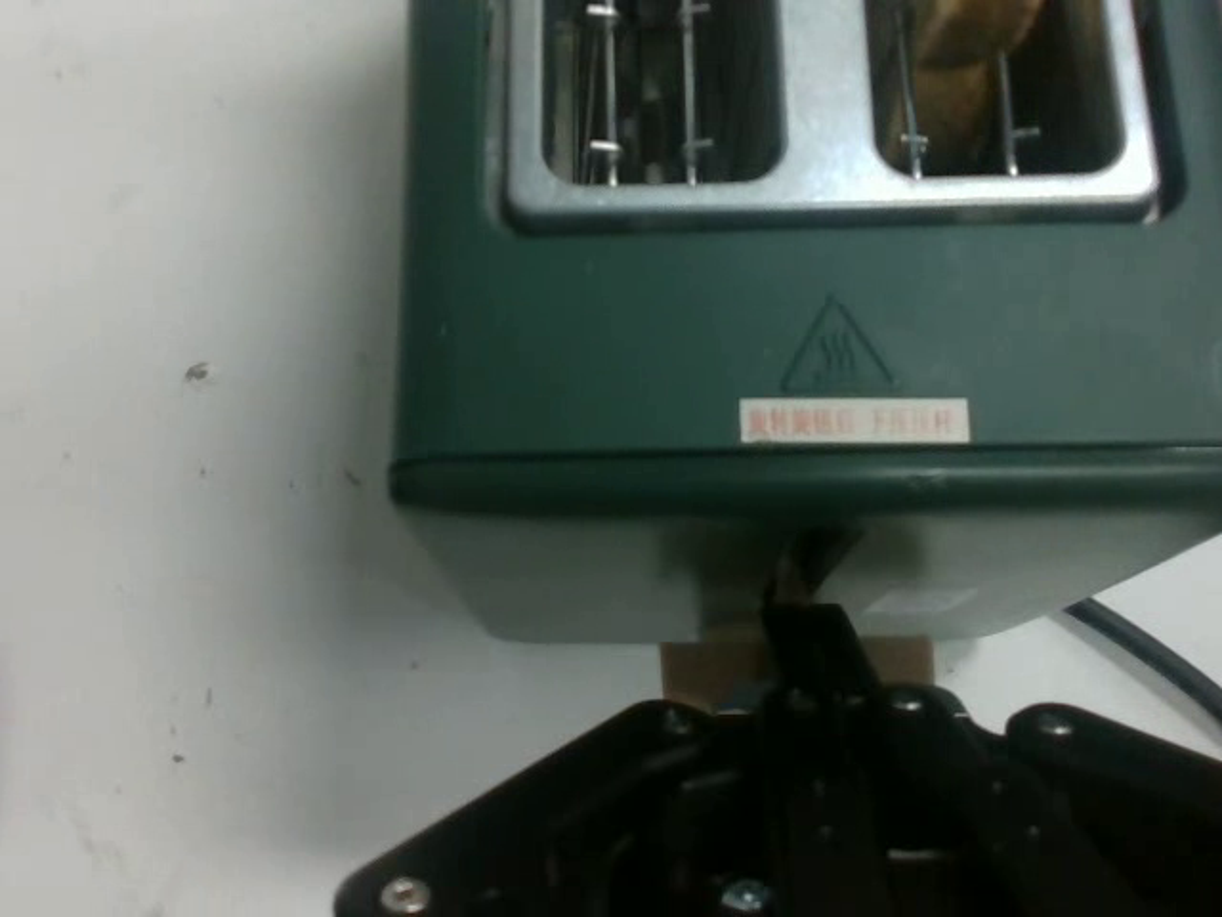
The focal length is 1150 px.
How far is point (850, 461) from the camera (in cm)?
15.7
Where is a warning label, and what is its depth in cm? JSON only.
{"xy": [856, 419], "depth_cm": 15.7}
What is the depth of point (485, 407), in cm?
15.9
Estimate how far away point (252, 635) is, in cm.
31.4
